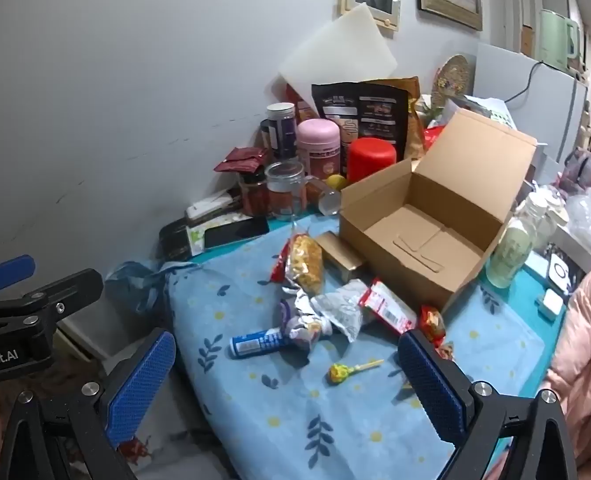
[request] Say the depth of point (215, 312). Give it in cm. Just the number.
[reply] 42.4
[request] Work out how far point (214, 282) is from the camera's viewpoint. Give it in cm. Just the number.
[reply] 47.0
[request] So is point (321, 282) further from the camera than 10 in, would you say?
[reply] Yes.
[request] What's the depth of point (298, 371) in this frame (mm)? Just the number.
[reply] 341
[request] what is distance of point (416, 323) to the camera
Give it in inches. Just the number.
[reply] 14.2
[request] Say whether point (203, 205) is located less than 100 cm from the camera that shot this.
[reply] Yes.
